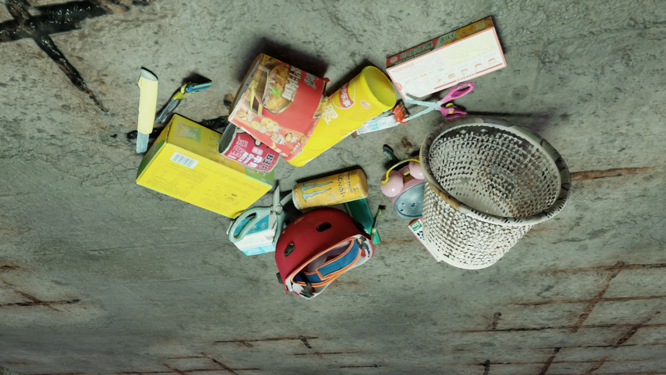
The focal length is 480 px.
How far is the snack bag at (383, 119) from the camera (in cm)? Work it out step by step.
Edge pixels: (352, 136), (403, 103)
True size parallel to the image plane ~ 10.3 cm
Apparent size = sqrt((403 - 352)**2 + (136 - 103)**2) = 61 px
Distance = focal length * true size / apparent size = 480 * 10.3 / 61 = 81.0 cm
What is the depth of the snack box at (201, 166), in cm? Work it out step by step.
Edge pixels: (154, 141), (267, 192)
True size parallel to the image plane ~ 23.3 cm
Apparent size = sqrt((267 - 154)**2 + (192 - 141)**2) = 124 px
Distance = focal length * true size / apparent size = 480 * 23.3 / 124 = 90.2 cm
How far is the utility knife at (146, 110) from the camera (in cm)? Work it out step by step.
Edge pixels: (146, 68), (143, 153)
True size parallel to the image plane ~ 14.4 cm
Apparent size = sqrt((146 - 143)**2 + (153 - 68)**2) = 85 px
Distance = focal length * true size / apparent size = 480 * 14.4 / 85 = 81.3 cm
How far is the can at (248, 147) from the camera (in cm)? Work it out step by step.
Edge pixels: (221, 135), (274, 167)
True size parallel to the image plane ~ 10.8 cm
Apparent size = sqrt((274 - 221)**2 + (167 - 135)**2) = 62 px
Distance = focal length * true size / apparent size = 480 * 10.8 / 62 = 83.6 cm
